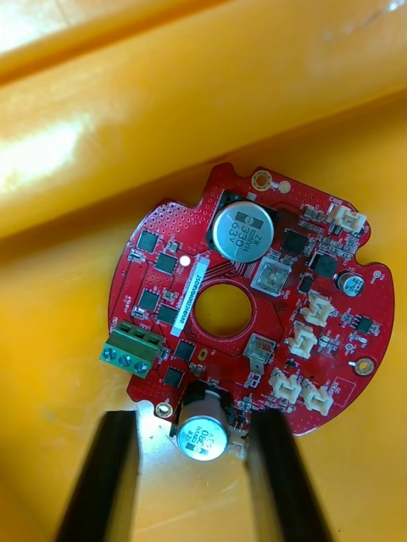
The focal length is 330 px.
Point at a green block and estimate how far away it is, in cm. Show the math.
Position in the image: (131, 349)
Opposite edges: (108, 338), (154, 358)
Size in the image = sqrt((154 - 108)**2 + (358 - 338)**2) = 50 px
Actual size ~ 1.5 cm
Distance from the camera = focal length * actual size / size in the image = 330 * 1.5 / 50 = 9.9 cm
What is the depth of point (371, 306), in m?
0.103
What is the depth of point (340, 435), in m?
0.137
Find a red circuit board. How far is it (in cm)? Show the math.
Position in the image: (334, 360)
Opposite edges: (118, 264), (390, 334)
Size in the image = sqrt((390 - 118)**2 + (334 - 264)**2) = 281 px
Actual size ~ 8.9 cm
Distance from the camera = focal length * actual size / size in the image = 330 * 8.9 / 281 = 10.5 cm
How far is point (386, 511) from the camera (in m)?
0.152
